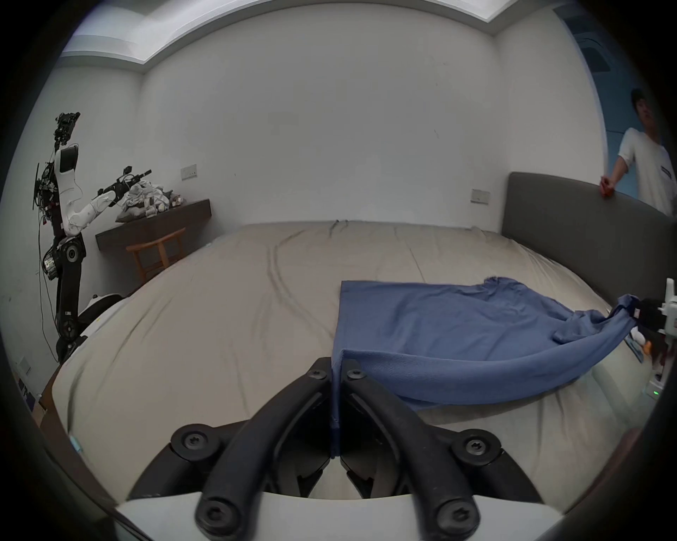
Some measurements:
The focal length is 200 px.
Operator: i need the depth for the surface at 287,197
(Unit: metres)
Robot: About 1.248 metres.
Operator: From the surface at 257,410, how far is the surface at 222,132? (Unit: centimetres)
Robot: About 158.4 centimetres.
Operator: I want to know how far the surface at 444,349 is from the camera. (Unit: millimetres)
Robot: About 312 millimetres.
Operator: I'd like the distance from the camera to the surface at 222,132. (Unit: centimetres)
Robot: About 103.1 centimetres.
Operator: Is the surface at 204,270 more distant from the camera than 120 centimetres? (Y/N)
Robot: N.
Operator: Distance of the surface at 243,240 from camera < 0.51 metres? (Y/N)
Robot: N.
